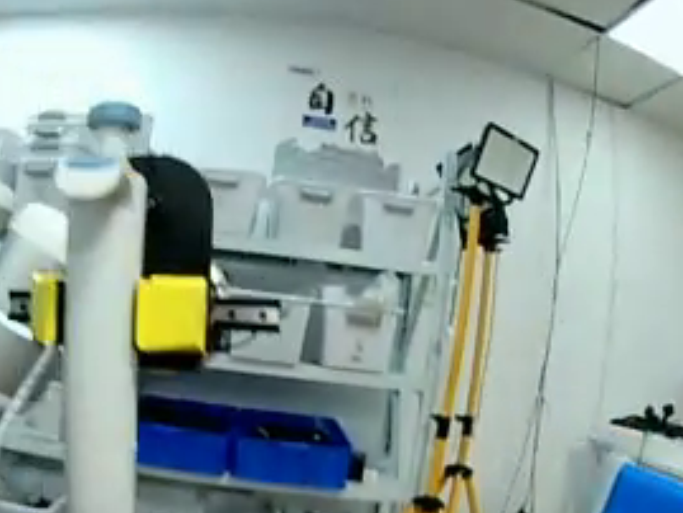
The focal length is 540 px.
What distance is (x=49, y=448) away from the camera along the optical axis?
65.15 inches

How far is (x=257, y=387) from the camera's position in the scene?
7.620 feet

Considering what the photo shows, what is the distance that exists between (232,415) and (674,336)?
2625 mm

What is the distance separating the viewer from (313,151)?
2500mm

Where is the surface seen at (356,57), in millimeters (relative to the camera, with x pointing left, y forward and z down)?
(-112, 2628, -1024)

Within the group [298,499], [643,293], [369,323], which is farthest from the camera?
[643,293]

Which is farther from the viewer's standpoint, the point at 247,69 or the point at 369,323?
the point at 247,69

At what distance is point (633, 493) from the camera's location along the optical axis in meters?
0.34

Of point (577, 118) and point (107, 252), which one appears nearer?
point (107, 252)

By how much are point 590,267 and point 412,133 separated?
3.919ft

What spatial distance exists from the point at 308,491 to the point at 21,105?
226.6 cm

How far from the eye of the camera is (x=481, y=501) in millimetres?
2437

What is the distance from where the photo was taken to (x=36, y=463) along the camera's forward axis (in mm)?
1846

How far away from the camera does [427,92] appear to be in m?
2.67

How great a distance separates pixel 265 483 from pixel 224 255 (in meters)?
0.95

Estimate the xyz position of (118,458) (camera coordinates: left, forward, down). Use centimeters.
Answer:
(7.1, 15.2, 6.4)

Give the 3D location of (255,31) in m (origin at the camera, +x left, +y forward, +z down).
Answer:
(0.388, 2.555, -1.161)

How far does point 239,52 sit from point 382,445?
2.02m

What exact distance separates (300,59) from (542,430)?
2222 mm

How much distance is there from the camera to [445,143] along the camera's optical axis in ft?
8.69

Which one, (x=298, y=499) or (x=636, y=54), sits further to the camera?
(x=636, y=54)

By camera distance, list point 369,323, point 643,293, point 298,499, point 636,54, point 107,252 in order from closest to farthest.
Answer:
point 107,252
point 369,323
point 298,499
point 636,54
point 643,293

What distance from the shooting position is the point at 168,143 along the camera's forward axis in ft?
7.86
